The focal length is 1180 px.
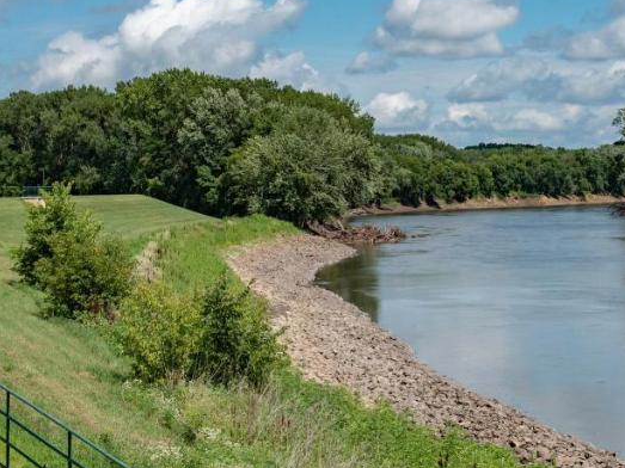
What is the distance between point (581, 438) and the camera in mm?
28436

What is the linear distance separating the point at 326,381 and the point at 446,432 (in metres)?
6.80

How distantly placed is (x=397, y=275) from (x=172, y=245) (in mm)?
13907

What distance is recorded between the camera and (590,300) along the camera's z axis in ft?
179

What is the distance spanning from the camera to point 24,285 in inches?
1502

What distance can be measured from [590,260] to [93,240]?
149ft

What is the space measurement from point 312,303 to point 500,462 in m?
29.8

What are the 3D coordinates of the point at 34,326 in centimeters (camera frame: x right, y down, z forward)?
(-744, 247, 3160)

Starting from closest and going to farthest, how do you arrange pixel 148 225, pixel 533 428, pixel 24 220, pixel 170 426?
pixel 170 426 < pixel 533 428 < pixel 24 220 < pixel 148 225

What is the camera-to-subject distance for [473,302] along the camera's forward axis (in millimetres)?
55089

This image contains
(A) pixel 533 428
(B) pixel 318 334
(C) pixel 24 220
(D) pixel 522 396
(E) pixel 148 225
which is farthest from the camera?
(E) pixel 148 225

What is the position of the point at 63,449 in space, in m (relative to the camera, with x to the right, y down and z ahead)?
(-4.03, 3.49, 19.22)

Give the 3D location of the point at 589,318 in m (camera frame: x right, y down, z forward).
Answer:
(11.43, 3.47, 48.53)

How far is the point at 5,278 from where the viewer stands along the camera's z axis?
39.1 meters

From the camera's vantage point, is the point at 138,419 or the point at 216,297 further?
the point at 216,297

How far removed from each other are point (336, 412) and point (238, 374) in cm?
270

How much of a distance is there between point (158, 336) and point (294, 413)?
163 inches

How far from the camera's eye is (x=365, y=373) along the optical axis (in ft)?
115

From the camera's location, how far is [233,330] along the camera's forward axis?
28294 mm

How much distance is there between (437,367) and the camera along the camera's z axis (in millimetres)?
38775

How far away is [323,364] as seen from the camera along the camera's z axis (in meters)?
35.9

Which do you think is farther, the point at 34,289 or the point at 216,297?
the point at 34,289
